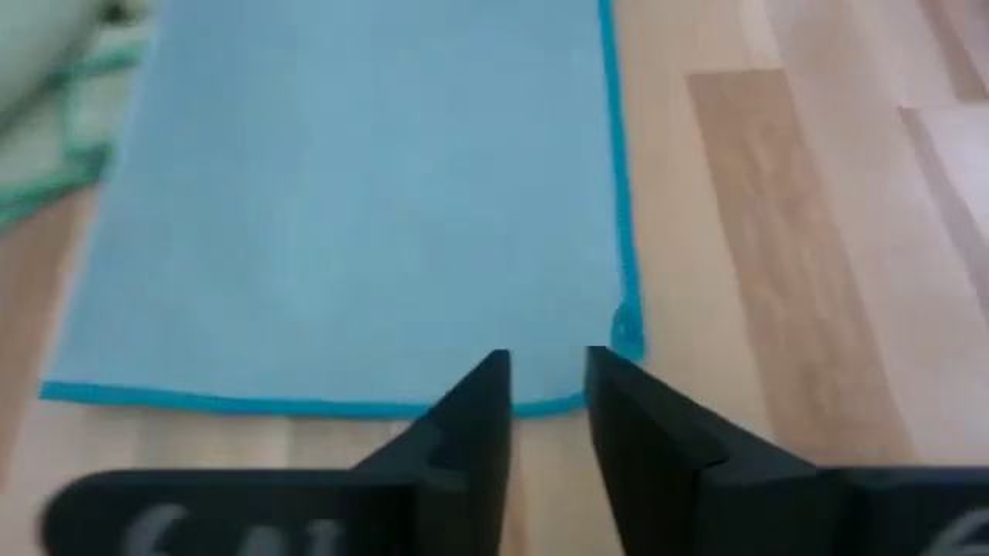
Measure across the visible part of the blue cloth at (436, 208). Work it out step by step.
Physical span ≈ 21.9 cm
Endpoints: (99, 208), (629, 208)
Apparent span = 629 - 99 = 530 px
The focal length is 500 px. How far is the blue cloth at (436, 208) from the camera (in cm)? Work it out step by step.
Distance from the camera = focal length * physical span / apparent span = 500 * 21.9 / 530 = 20.7 cm
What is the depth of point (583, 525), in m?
0.161
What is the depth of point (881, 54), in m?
0.233
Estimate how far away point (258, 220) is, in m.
0.204
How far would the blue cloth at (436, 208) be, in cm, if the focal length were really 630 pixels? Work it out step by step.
Distance from the camera = focal length * physical span / apparent span = 630 * 21.9 / 530 = 26.0 cm
